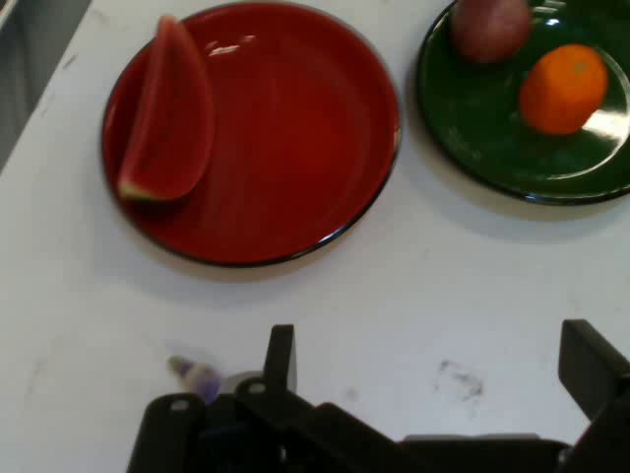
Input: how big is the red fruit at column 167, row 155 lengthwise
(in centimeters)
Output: Approximately 12.9 centimeters.
